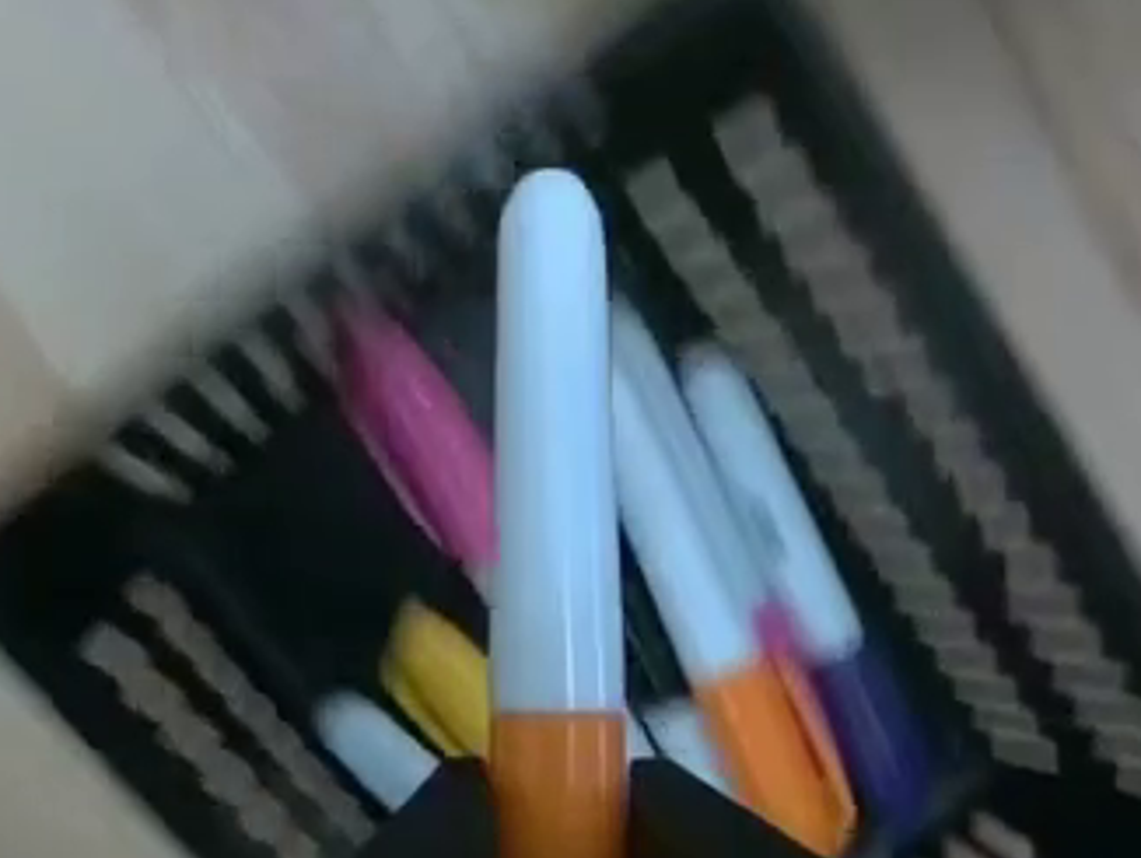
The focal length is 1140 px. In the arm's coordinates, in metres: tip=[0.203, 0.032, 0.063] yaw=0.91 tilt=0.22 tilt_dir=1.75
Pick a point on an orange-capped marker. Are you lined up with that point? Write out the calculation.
Orange-capped marker: pixel (551, 597)
Going straight down, the gripper lands at: (558, 794)
Offset right in the image ≈ -0.003 m
Offset up in the image ≈ 0.020 m
Image right, in the arm's axes = (cos(yaw), sin(yaw)) = (cos(0.91), sin(0.91)) = (0.614, 0.790)
Image up, in the arm's axes = (-sin(yaw), cos(yaw)) = (-0.790, 0.614)
Move = offset right · image right + offset up · image up = -0.003 · (0.614, 0.790) + 0.020 · (-0.790, 0.614) = (-0.018, 0.010) m
New position = tip + move = (0.203, 0.032) + (-0.018, 0.010) = (0.185, 0.042) m
Distance to move = √((-0.018)² + 0.010²) = 0.021 m
Lined up (within 0.02 m)? 0.021 ≥ 0.02, so no
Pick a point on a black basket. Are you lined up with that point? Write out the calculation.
Black basket: pixel (1076, 716)
Going straight down, the gripper lands at: (558, 794)
Offset right in the image ≈ 0.092 m
Offset up in the image ≈ -0.011 m, after correcting for the viewing angle (in raw pixels, the point is above the landing spot)
Image right, in the arm's axes = (cos(yaw), sin(yaw)) = (cos(0.91), sin(0.91)) = (0.614, 0.790)
Image up, in the arm's axes = (-sin(yaw), cos(yaw)) = (-0.790, 0.614)
Move = offset right · image right + offset up · image up = 0.092 · (0.614, 0.790) + (-0.011) · (-0.790, 0.614) = (0.065, 0.066) m
New position = tip + move = (0.203, 0.032) + (0.065, 0.066) = (0.268, 0.098) m
Distance to move = √(0.065² + 0.066²) = 0.093 m
Lined up (within 0.02 m)? 0.093 ≥ 0.02, so no
